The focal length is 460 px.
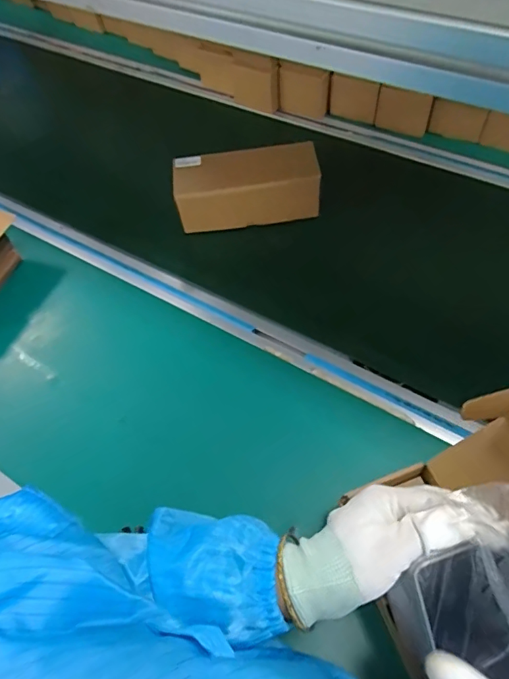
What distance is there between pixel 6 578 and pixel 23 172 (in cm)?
144.3

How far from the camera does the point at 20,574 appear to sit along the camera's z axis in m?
0.178

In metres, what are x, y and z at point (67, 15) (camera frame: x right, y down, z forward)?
(-0.465, -0.806, 1.154)

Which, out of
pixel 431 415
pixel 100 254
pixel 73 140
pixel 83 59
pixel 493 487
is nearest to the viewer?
pixel 493 487

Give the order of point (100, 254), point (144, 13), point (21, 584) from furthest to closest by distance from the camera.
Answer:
point (100, 254) > point (144, 13) > point (21, 584)

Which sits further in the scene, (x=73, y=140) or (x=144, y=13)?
(x=73, y=140)

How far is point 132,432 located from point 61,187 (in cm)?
109.4

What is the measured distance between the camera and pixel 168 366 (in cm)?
63.2

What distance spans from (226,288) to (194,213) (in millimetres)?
126

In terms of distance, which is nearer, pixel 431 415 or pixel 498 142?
pixel 431 415

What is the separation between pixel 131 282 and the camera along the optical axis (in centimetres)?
70.1

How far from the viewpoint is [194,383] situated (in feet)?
2.020

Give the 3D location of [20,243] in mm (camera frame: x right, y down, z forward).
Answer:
(-372, -153, 737)

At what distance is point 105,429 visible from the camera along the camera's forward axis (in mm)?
604

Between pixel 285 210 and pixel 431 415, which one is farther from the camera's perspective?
pixel 285 210

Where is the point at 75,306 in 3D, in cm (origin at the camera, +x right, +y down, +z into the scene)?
(-26.7, -5.0, 69.4)

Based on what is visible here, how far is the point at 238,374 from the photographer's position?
613mm

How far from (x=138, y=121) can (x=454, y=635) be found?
127.4 centimetres

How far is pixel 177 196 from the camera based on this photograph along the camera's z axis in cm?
69.5

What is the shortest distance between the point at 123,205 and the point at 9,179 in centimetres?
32.7

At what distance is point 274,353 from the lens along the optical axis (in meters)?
0.622

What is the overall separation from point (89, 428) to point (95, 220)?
107.1 centimetres

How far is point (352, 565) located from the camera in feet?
0.939
